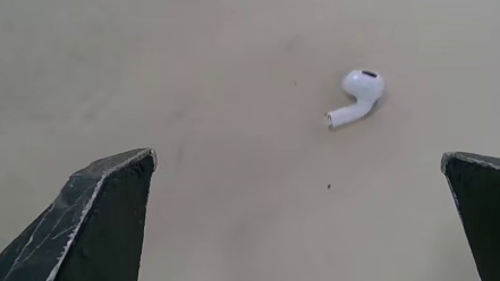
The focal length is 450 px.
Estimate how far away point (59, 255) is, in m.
0.060
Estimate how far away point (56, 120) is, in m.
0.164
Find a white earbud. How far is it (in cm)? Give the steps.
Position in the image: (365, 85)
Edges: (345, 124), (370, 71)
Span in pixels = √((370 − 345)² + (124 − 71)²) = 59 px
True span ≈ 2.4 cm
Distance from the camera = focal length × true span ÷ span in pixels = 450 × 2.4 ÷ 59 = 18.3 cm
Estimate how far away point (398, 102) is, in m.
0.180
